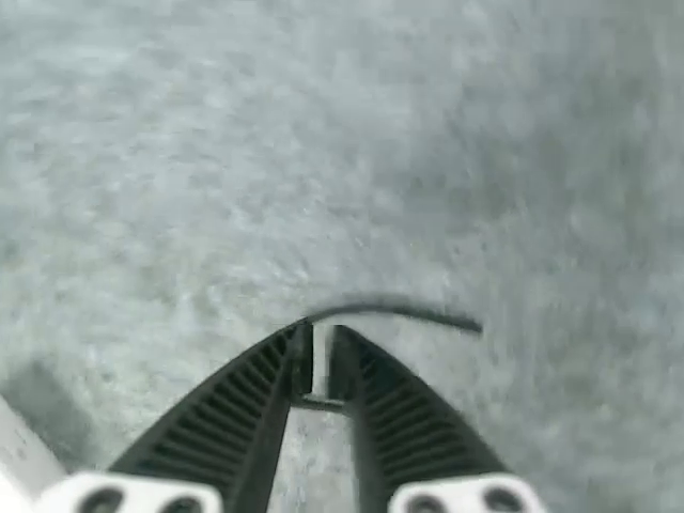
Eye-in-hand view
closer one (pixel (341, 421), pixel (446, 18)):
pixel (446, 18)
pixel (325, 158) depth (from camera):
16.3 centimeters
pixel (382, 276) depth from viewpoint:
17.0 centimeters
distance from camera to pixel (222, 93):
15.9 centimeters
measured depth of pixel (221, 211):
16.6 centimeters
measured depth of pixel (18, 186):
16.5 centimeters
